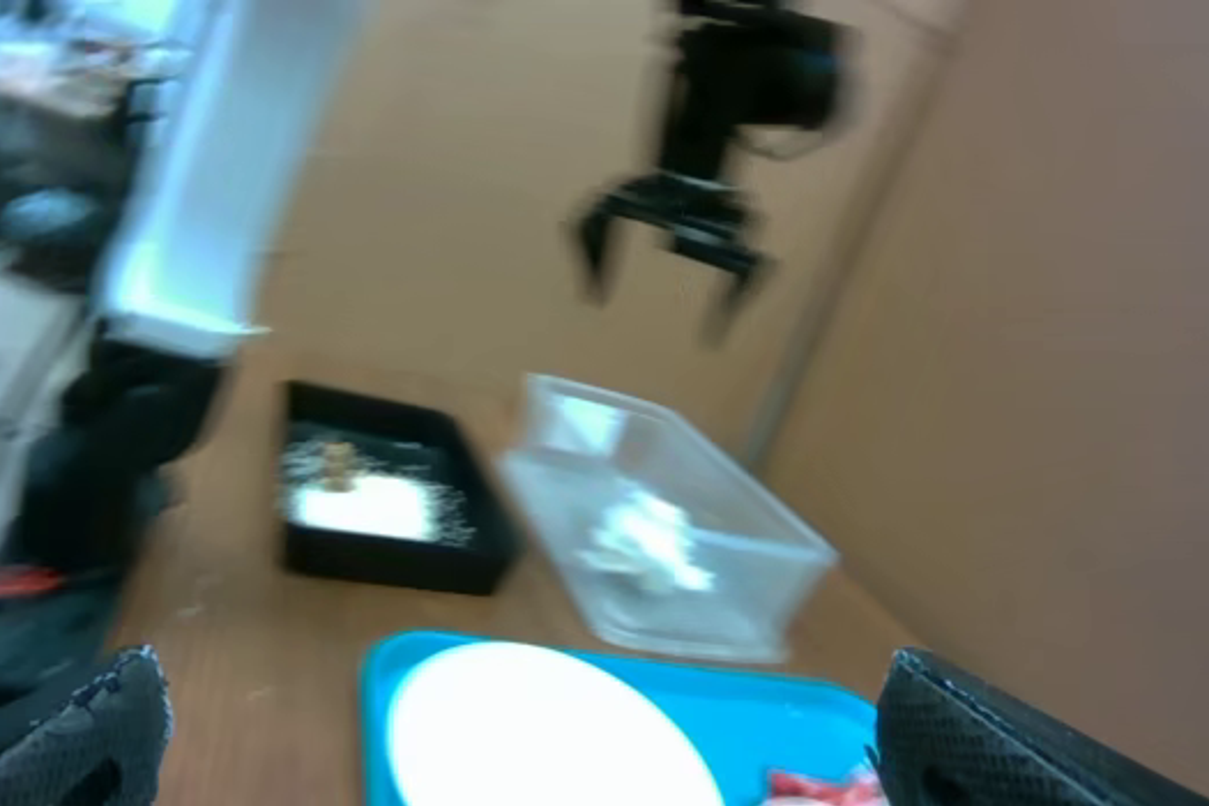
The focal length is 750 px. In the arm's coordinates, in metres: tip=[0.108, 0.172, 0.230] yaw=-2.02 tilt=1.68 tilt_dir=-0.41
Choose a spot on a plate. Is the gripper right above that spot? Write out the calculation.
Plate: pixel (540, 738)
Where the gripper would land: below the image
Error right in the image: about 0.103 m
Error up in the image: about 0.281 m
Image right, in the arm's axes = (cos(yaw), sin(yaw)) = (cos(-2.02), sin(-2.02)) = (-0.434, -0.901)
Image up, in the arm's axes = (-sin(yaw), cos(yaw)) = (0.901, -0.434)
Move = error right * image right + error up * image up = 0.103 * (-0.434, -0.901) + 0.281 * (0.901, -0.434) = (0.208, -0.215) m
Target = tip + move = (0.108, 0.172) + (0.208, -0.215) = (0.316, -0.043) m
Length of the move = sqrt(0.208^2 + (-0.215)^2) = 0.299 m
Lined up (within 0.02 m)? 0.299 >= 0.02, so no
